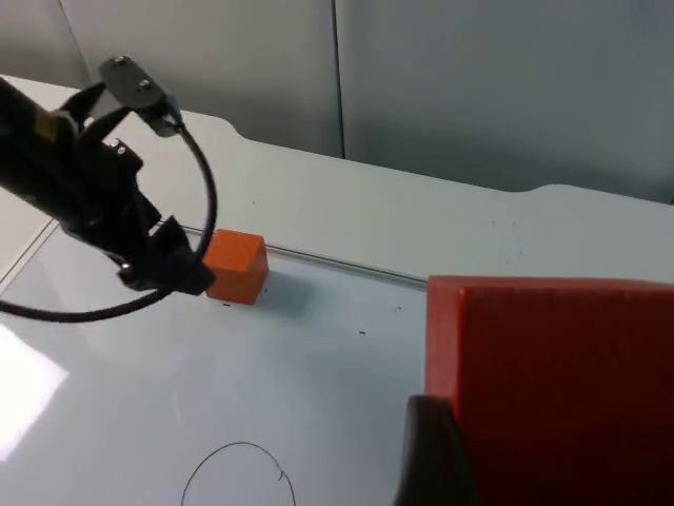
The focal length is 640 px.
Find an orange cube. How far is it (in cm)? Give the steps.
Location: (235, 257)
Edge pixels: (230, 301), (242, 232)
Span in the image = √((242 − 230)² + (301 − 232)²) = 70 px
Actual span ≈ 6.9 cm
Depth = focal length × actual span / span in the image = 640 × 6.9 / 70 = 63.1 cm
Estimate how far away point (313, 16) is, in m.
0.719
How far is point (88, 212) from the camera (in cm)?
41.7
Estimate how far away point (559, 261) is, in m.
0.662
